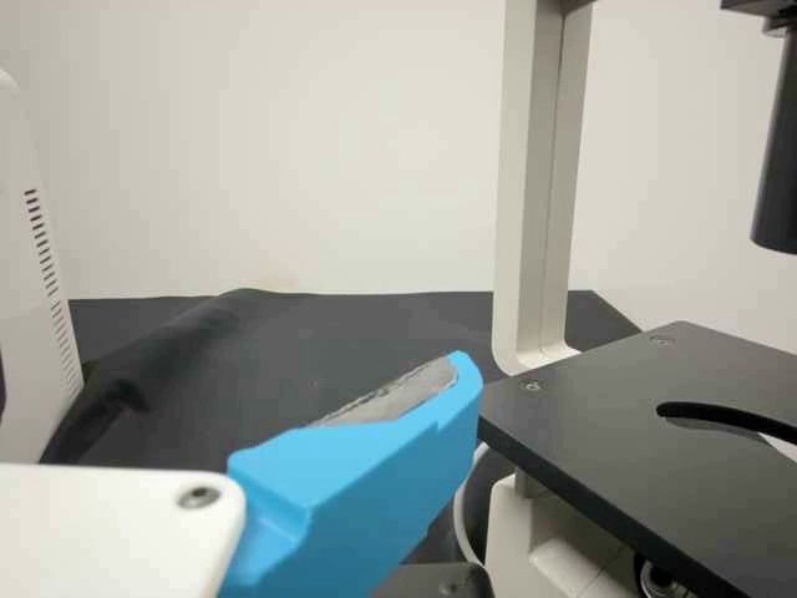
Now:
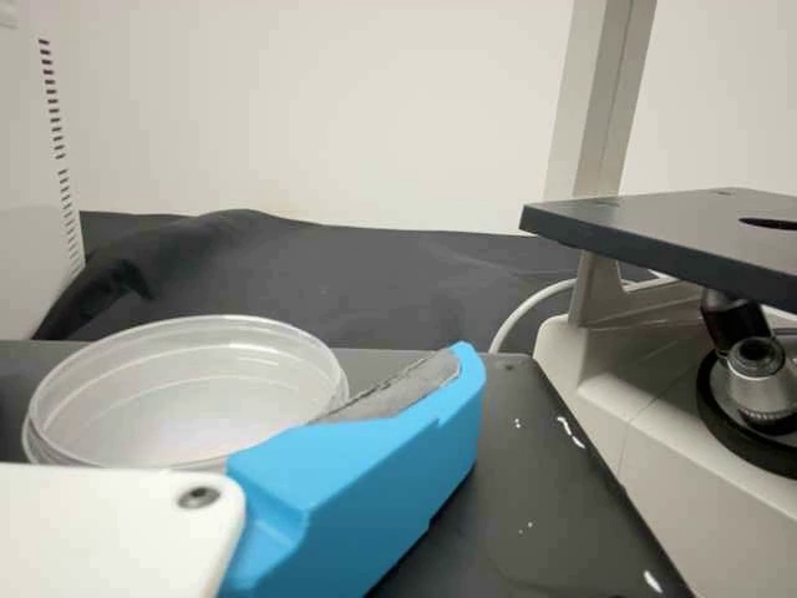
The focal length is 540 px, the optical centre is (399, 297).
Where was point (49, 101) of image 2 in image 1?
[40, 241]
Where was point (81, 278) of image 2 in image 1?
[79, 402]
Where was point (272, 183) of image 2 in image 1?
[268, 255]
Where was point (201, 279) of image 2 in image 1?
[196, 381]
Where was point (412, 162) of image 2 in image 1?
[402, 226]
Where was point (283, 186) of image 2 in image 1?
[279, 257]
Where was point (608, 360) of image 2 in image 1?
[555, 526]
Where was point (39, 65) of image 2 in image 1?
[27, 213]
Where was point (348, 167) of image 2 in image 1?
[340, 235]
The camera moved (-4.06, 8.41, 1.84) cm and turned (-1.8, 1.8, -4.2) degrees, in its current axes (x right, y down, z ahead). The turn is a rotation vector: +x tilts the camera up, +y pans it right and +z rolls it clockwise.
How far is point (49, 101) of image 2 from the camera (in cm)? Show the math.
Same point in image 1: (40, 241)
Lens distortion: small
Without the rotation = (40, 241) rotated by (1.8, -1.8, 4.2) degrees = (19, 195)
Disparity in y = 195 - 101 = 94 px
Pixels from centre = 195 - 297 = -102 px
Depth = (focal length × move down - pixels from centre × move ahead) / disparity = (540 × 8.41 - (-102) × 1.84) / 94 = (4541.4 - (-187.68)) / 94 = 4729.08 / 94 = 50.3 cm
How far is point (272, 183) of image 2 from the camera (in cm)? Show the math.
Same point in image 1: (268, 255)
Lens distortion: small
Without the rotation = (268, 255) rotated by (1.8, -1.8, 4.2) degrees = (254, 227)
Disparity in y = 227 - 183 = 44 px
Pixels from centre = 227 - 297 = -70 px
Depth = (focal length × move down - pixels from centre × move ahead) / disparity = (540 × 8.41 - (-70) × 1.84) / 44 = (4541.4 - (-128.8)) / 44 = 4670.2 / 44 = 106.1 cm
